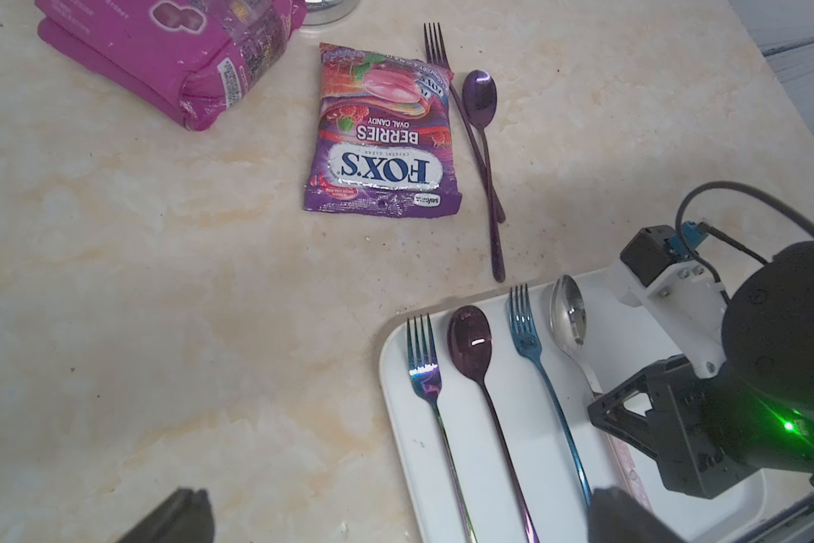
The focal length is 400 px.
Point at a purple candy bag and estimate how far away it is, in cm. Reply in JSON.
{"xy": [382, 163], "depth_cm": 32.6}
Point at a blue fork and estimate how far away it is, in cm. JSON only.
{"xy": [522, 328], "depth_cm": 33.1}
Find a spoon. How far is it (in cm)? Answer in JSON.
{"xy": [470, 335], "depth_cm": 30.1}
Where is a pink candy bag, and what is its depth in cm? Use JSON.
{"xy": [170, 3], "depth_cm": 28.0}
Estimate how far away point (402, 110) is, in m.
0.342
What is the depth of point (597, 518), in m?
0.085
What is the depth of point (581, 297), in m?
0.339
